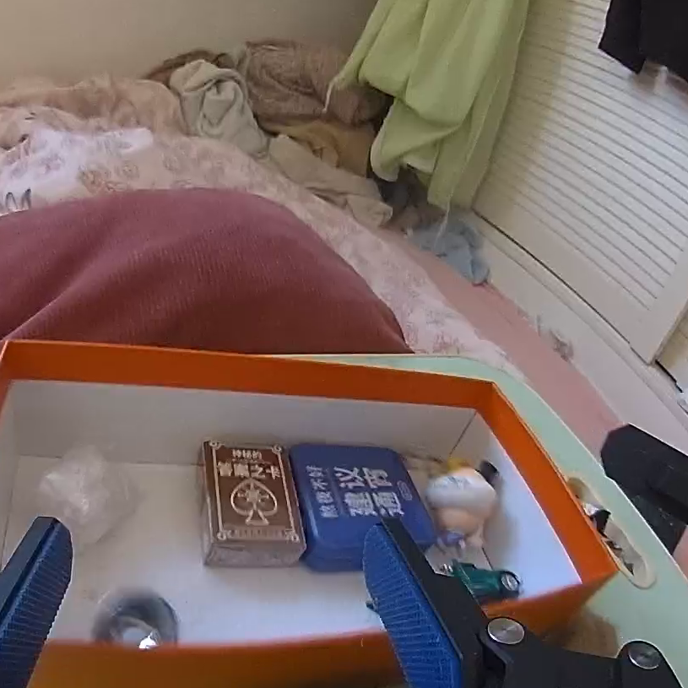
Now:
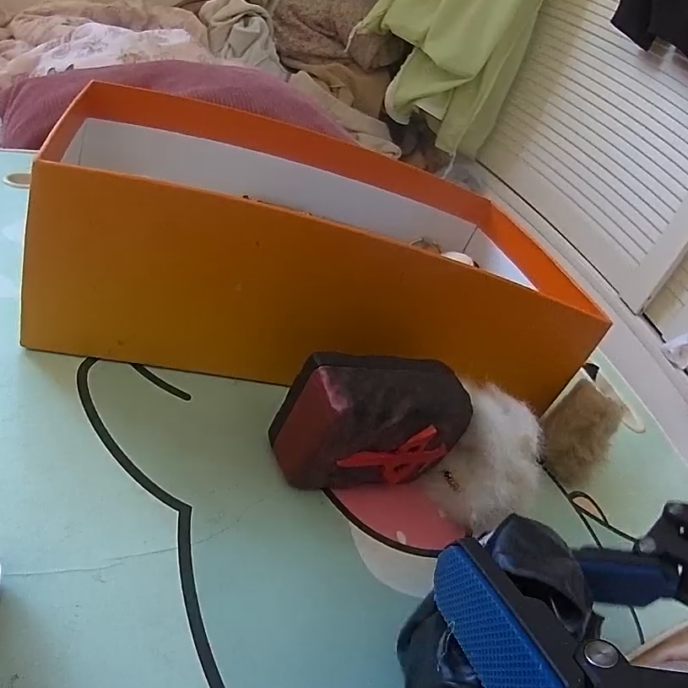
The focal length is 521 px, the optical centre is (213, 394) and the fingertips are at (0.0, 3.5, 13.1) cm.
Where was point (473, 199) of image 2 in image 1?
[469, 383]
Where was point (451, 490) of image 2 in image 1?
out of view
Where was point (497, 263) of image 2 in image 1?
[496, 460]
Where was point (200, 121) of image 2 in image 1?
[140, 364]
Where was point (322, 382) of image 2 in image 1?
out of view
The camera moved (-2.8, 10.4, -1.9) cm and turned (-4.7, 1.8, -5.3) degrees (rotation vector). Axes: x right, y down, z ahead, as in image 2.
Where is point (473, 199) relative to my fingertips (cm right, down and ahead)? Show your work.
Match in image 1: (469, 383)
Lens distortion: too large to triangulate
Estimated depth ≈ 26.7 cm
Right of the camera ≈ 15.5 cm
Down from the camera ≈ -11.6 cm
From the fingertips = (right, down, depth) - fingertips = (15.5, -11.6, 26.7) - (0.0, 3.5, 13.1) = (15.5, -15.1, 13.6) cm
Is that point where the fingertips would close? no
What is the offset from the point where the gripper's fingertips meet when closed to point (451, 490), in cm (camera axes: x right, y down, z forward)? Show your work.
Match in image 1: out of view, so can't triangulate
Estimated depth ≈ 16.4 cm
Right of the camera ≈ 8.2 cm
Down from the camera ≈ 3.3 cm
From the fingertips = (right, down, depth) - fingertips = (8.2, 3.3, 16.4) - (0.0, 3.5, 13.1) = (8.2, -0.2, 3.3) cm
Is that point where the fingertips would close? no
